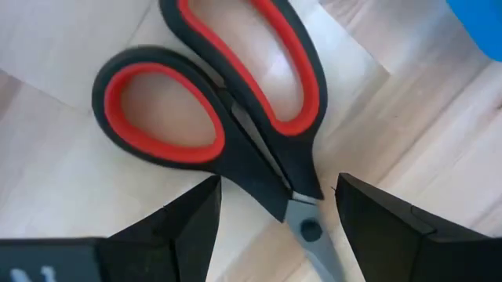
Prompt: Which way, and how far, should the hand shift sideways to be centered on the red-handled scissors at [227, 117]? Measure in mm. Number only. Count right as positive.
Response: -20

